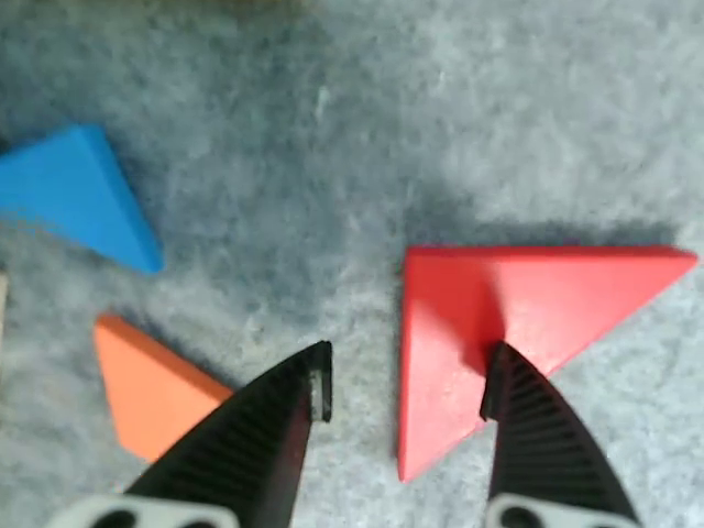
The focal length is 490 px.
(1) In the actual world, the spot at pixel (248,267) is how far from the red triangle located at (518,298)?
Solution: 6.6 cm
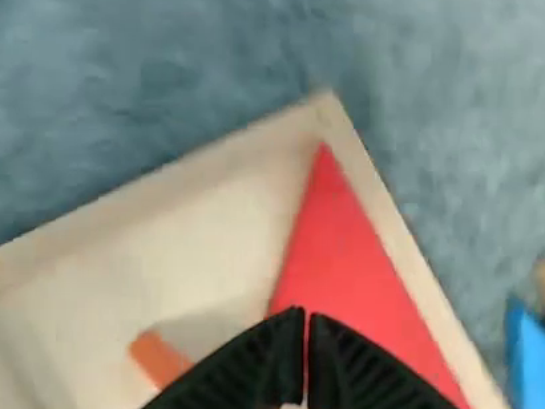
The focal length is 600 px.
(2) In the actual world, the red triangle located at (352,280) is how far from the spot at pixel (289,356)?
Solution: 6.2 cm
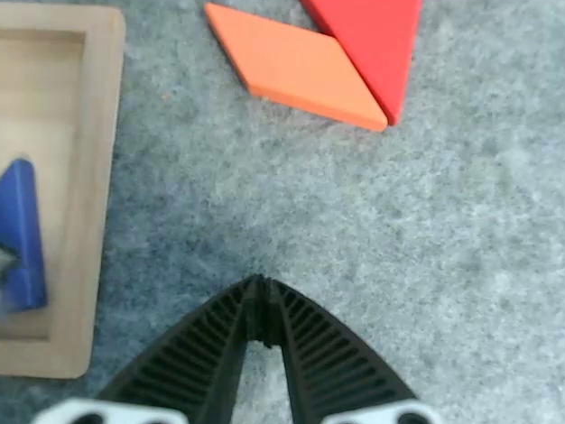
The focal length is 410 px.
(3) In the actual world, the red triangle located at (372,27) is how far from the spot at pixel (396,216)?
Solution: 6.6 cm
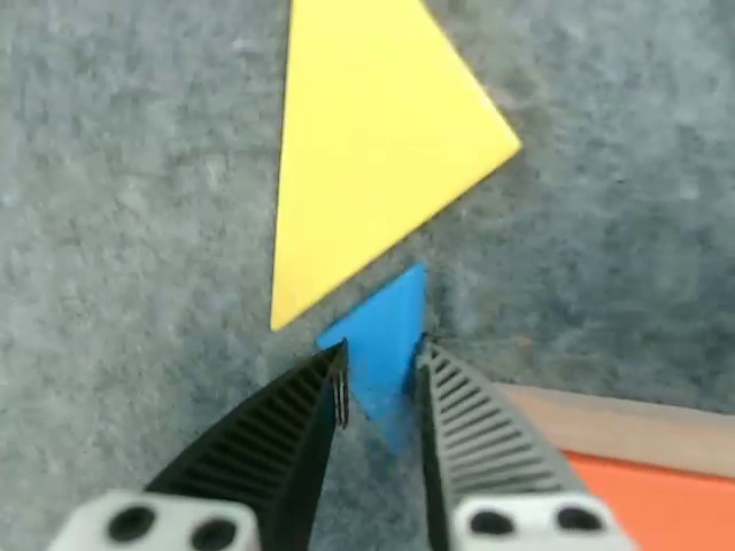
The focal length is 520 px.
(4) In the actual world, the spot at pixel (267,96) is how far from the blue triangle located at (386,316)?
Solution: 5.7 cm
